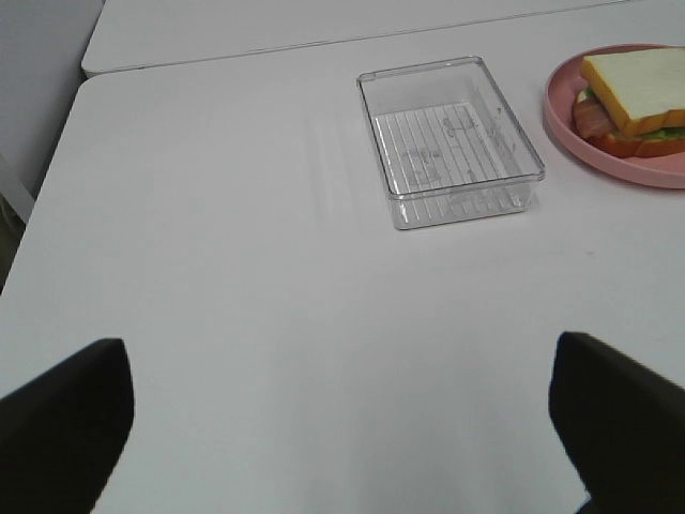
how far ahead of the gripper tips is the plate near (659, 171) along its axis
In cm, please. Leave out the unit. 34.6
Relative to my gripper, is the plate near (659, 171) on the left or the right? right
